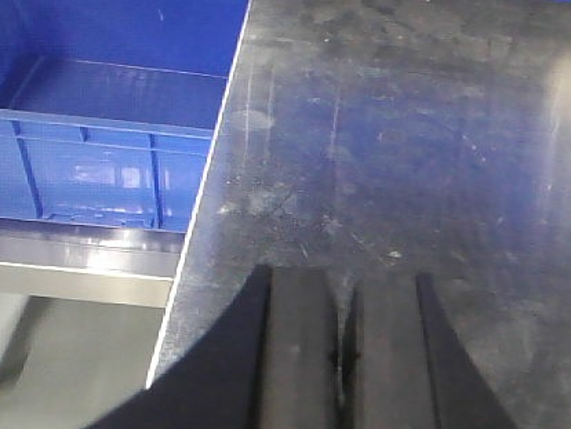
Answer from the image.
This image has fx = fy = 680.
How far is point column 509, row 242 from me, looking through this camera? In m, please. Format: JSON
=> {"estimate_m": 0.328}
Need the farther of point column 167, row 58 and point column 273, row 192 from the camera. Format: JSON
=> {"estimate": "point column 167, row 58"}
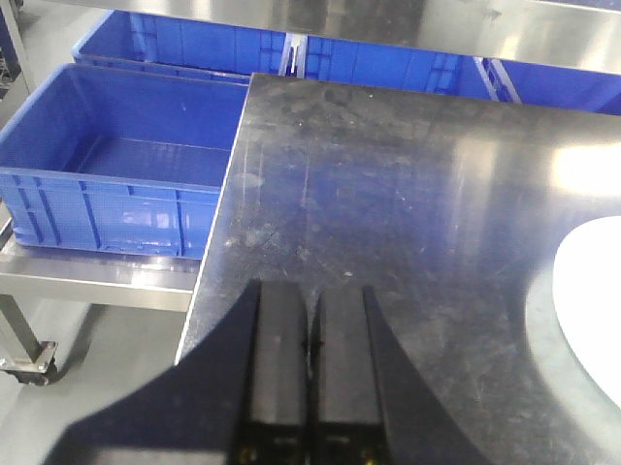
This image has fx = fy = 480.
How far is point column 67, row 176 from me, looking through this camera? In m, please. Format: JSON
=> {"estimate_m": 0.704}
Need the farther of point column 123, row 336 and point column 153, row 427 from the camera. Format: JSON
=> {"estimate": "point column 123, row 336"}
